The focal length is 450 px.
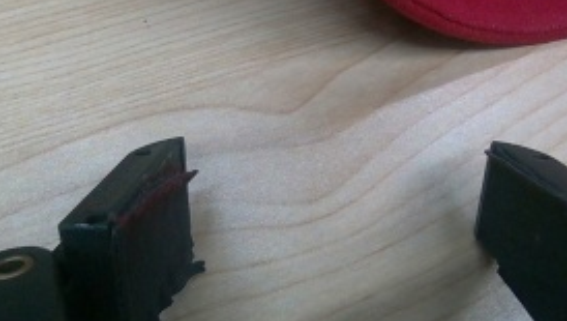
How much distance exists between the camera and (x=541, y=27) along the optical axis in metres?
0.12

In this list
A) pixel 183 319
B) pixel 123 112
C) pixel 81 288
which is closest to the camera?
pixel 81 288

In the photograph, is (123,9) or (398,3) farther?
(123,9)

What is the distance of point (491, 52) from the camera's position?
124mm

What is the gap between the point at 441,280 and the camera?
100 mm

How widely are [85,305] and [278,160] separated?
58mm

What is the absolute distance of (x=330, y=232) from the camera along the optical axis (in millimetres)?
104

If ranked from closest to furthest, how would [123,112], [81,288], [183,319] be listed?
1. [81,288]
2. [183,319]
3. [123,112]

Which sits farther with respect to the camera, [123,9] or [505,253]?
[123,9]

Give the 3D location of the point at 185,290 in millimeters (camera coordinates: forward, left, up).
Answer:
(100, 22, -29)

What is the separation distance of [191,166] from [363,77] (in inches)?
2.01

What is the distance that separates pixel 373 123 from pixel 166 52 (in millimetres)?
60

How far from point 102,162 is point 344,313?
0.07 m

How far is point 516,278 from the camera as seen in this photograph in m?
0.08

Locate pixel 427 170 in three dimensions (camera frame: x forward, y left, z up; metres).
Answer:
(0.110, -0.036, -0.003)

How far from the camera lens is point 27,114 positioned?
0.12 metres

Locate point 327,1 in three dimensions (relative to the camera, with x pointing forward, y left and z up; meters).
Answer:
(0.132, -0.013, 0.047)

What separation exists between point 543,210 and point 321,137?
5.5 cm

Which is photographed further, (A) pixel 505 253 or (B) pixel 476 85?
(B) pixel 476 85

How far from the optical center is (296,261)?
0.10 m

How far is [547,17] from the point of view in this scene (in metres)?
0.12

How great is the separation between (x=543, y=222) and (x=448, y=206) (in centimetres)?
3.5

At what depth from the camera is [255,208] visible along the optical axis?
0.351 feet
